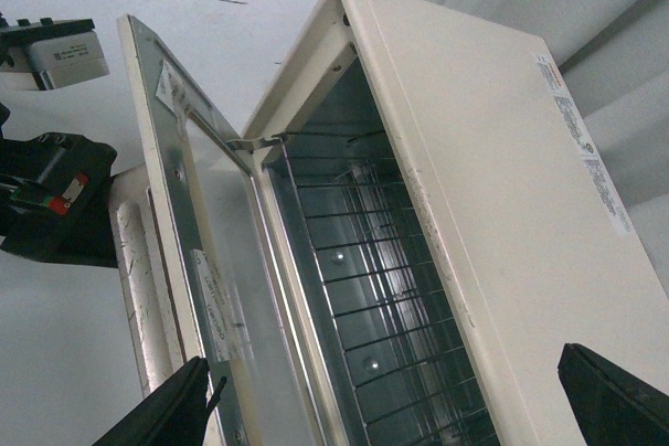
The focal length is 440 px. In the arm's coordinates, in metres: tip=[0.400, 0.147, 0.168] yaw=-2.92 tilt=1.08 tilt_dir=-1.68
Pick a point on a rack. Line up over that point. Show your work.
Rack: at (386, 311)
Going straight down, the gripper lands at: (278, 389)
Error right in the picture ≈ 0.171 m
Error up in the picture ≈ 0.106 m
Picture right, in the arm's axes = (cos(yaw), sin(yaw)) = (cos(-2.92), sin(-2.92)) = (-0.976, -0.220)
Picture up, in the arm's axes = (-sin(yaw), cos(yaw)) = (0.220, -0.976)
Move = error right · picture right + error up · picture up = 0.171 · (-0.976, -0.220) + 0.106 · (0.220, -0.976) = (-0.144, -0.141) m
Target = tip + move = (0.400, 0.147) + (-0.144, -0.141) = (0.256, 0.006) m
Length of the move = √((-0.144)² + (-0.141)²) = 0.202 m
Lined up already (within 0.02 m)? 0.202 ≥ 0.02, so no
